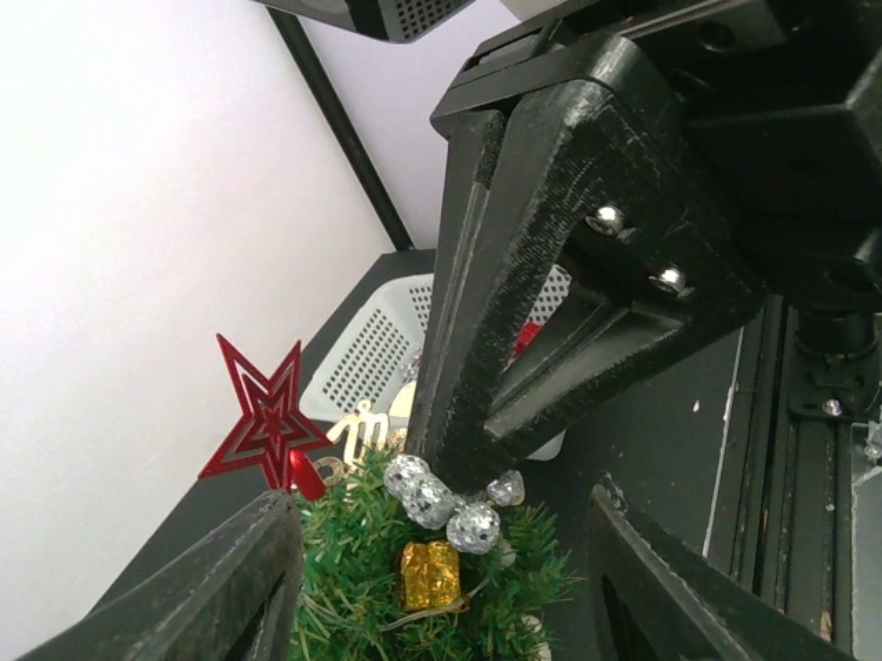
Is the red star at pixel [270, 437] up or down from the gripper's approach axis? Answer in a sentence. You'd move down.
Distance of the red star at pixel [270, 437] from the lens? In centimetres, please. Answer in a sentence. It's 24.1 centimetres away.
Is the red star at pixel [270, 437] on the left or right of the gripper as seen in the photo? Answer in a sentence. That's left.
